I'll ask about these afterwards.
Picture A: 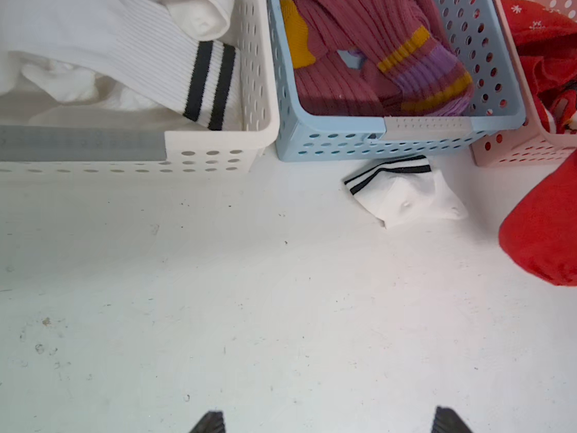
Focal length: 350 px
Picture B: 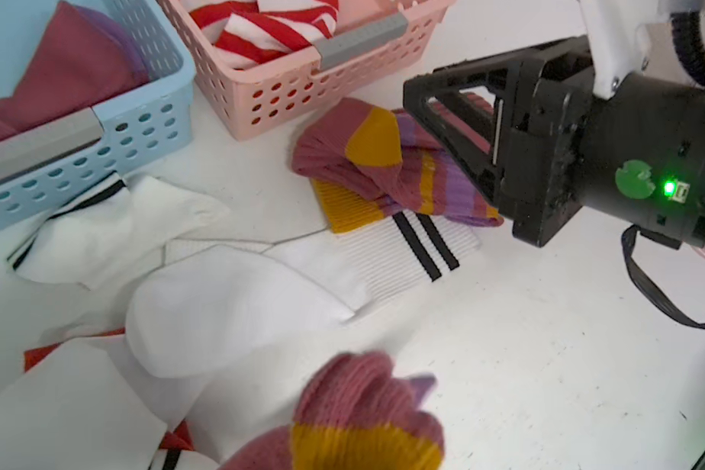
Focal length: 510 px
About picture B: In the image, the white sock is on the left.
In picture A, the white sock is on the right.
